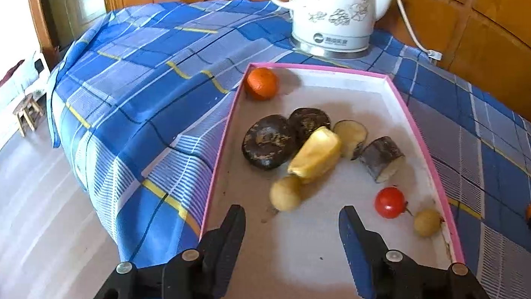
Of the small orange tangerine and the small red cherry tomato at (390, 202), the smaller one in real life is the small red cherry tomato.
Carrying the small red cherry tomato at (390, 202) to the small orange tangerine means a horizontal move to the left in the frame.
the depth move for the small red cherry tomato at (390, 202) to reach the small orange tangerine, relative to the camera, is farther
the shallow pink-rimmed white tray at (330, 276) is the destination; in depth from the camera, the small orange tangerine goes closer
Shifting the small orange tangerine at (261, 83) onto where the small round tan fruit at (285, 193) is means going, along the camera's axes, 1.2 inches right, 4.2 inches down and 3.3 inches back.
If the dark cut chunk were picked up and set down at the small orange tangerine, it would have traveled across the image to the left.
